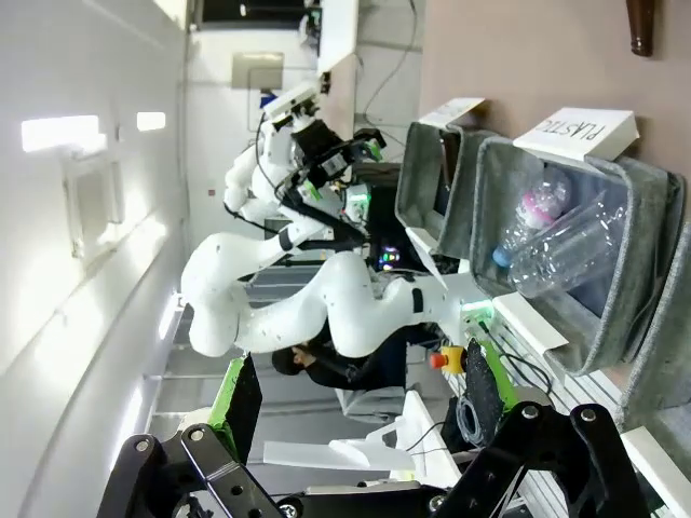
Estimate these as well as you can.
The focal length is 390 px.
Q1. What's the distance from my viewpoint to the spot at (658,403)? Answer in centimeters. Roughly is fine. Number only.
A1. 24

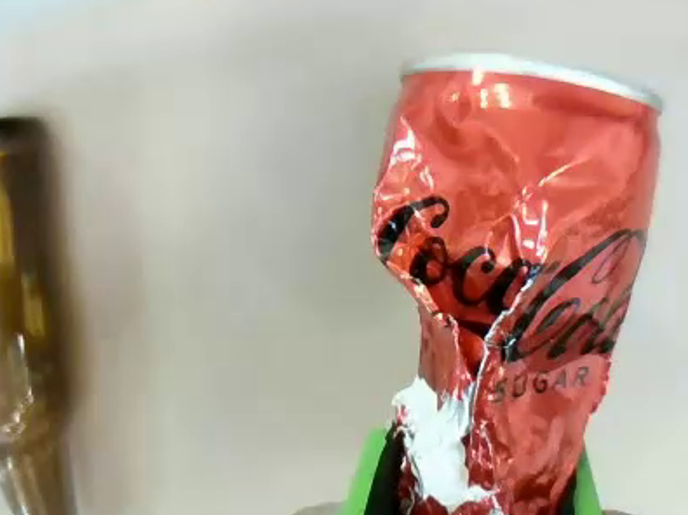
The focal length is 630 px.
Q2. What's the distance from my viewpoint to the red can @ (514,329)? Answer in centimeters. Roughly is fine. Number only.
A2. 11

